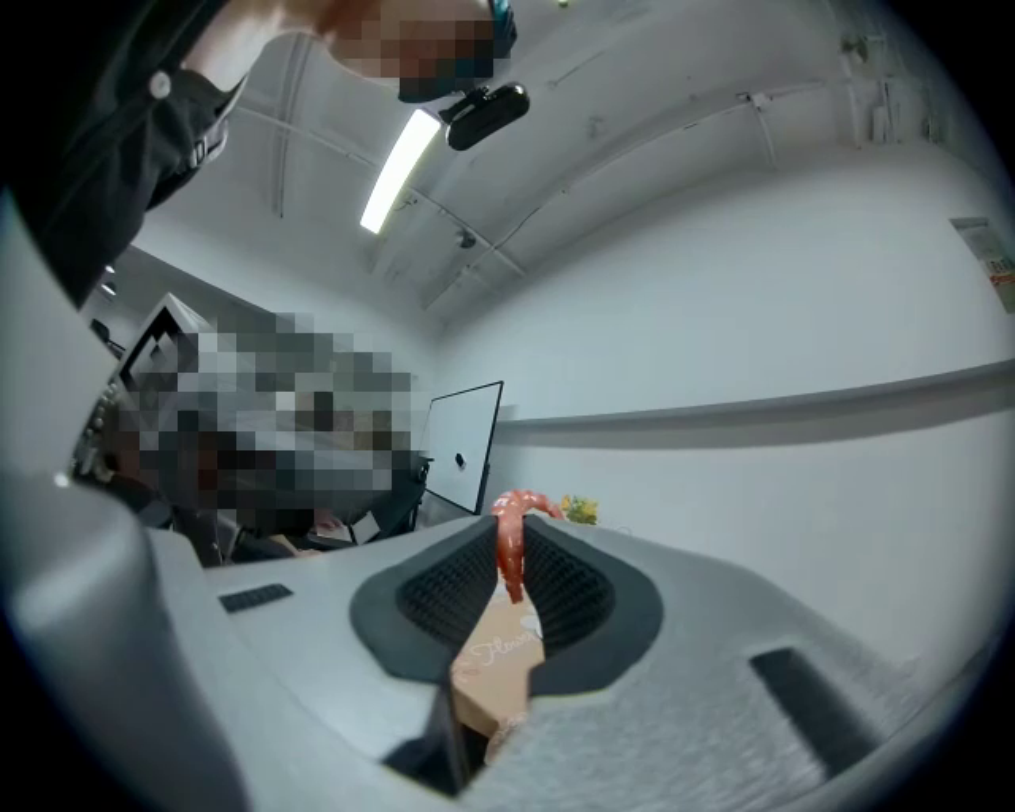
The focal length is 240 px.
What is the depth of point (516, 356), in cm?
168.1
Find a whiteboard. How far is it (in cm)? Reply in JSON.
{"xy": [460, 424], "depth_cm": 168.5}
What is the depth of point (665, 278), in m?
0.99
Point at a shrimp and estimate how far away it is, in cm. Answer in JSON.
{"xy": [513, 546], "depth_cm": 9.9}
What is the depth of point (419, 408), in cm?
269.7
